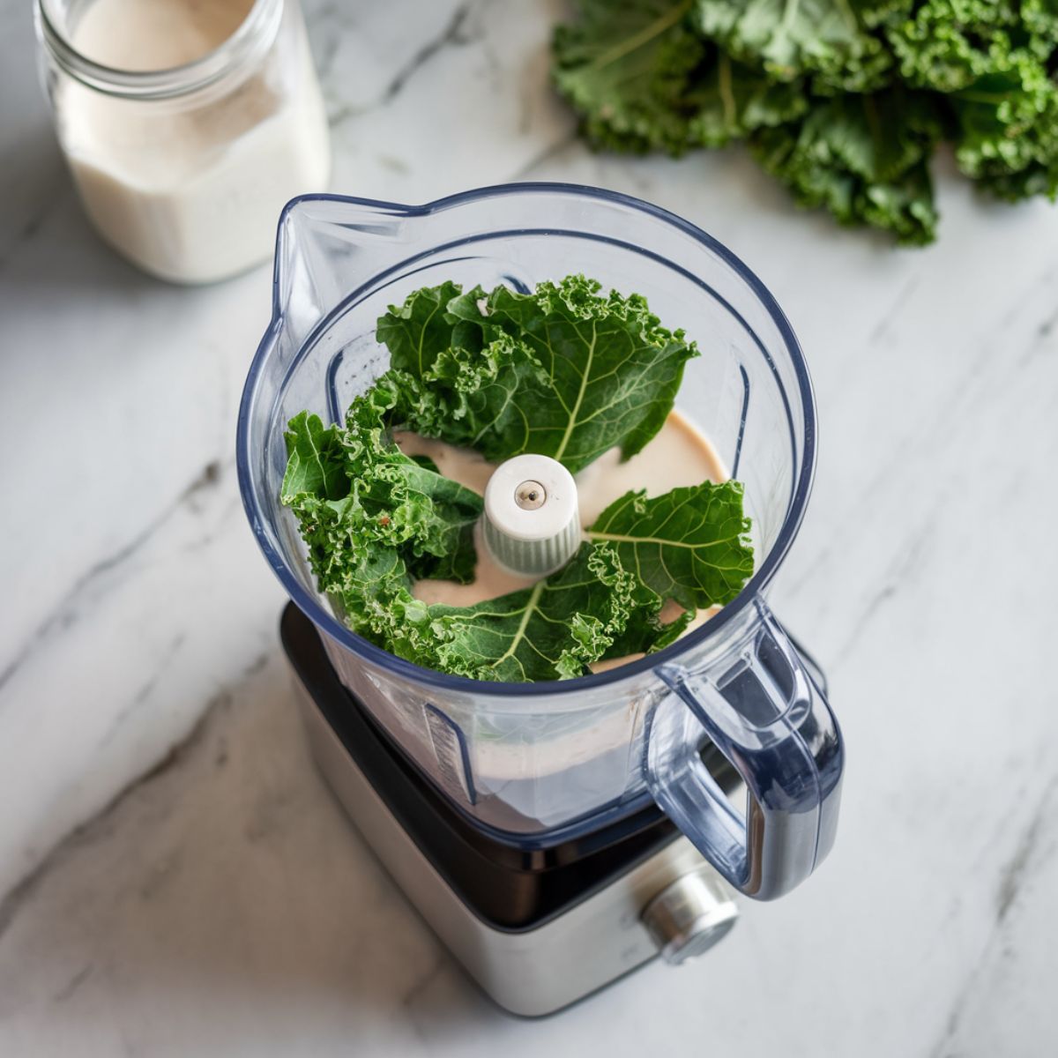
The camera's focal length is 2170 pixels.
(1) how far between the blender pitcher at pixel (634, 703) and the stainless steel base at pixel (545, 946)
(Unit: cm) Reply in plain English.
Solution: The real-world distance between the blender pitcher at pixel (634, 703) and the stainless steel base at pixel (545, 946) is approximately 13.3 centimeters.
(2) Measure the width of the white plastic blade cap from the image. (Unit: cm) Reply in plain English.
Solution: The white plastic blade cap is roughly 2.8 centimeters across.
(3) What is the depth value of the blue-tinted plastic rim at pixel (545, 686) (cm)? Reply in plain English.
Solution: The camera's distance to the blue-tinted plastic rim at pixel (545, 686) comes out to 58.8 centimeters.
(4) I'm curious how wide the blue-tinted plastic rim at pixel (545, 686) is. (Unit: cm) Reply in plain English.
Solution: To fit around the blue-tinted plastic rim at pixel (545, 686), the fingers should spread 16.1 centimeters.
(5) I'm wondering whether the blender pitcher is less wide than 6.8 centimeters. True or false?
Solution: False.
